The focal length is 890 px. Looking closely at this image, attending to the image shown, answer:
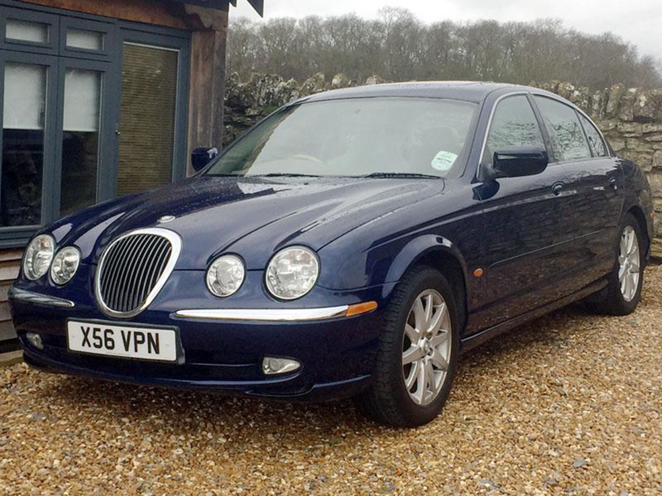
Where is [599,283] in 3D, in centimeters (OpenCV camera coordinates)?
(184, 24, 611)

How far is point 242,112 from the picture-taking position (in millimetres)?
11719

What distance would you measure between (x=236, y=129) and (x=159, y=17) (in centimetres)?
391

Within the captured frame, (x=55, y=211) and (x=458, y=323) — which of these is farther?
(x=55, y=211)

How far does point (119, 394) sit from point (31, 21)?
3748 mm

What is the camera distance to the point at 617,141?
10.0 metres

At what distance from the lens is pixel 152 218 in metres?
3.91

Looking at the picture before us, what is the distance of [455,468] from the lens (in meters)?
3.51

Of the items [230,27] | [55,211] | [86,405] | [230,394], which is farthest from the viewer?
[230,27]

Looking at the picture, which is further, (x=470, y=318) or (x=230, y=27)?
(x=230, y=27)

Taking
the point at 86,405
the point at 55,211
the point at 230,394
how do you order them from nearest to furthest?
the point at 230,394 → the point at 86,405 → the point at 55,211

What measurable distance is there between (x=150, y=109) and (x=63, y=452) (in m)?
4.95

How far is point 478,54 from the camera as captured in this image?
3250 cm

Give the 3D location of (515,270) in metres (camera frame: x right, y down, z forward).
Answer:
(0.99, 0.12, 4.77)

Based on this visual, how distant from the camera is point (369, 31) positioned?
115 ft

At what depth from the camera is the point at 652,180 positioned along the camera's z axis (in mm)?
9805

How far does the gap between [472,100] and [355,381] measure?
2.00m

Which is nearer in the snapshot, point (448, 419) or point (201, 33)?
point (448, 419)

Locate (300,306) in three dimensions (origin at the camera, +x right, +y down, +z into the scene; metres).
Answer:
(-0.12, 0.22, 3.41)

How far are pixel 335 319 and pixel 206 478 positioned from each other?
771mm

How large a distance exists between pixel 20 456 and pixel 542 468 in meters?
2.08

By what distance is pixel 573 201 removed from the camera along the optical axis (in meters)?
5.48

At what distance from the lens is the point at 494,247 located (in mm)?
4539
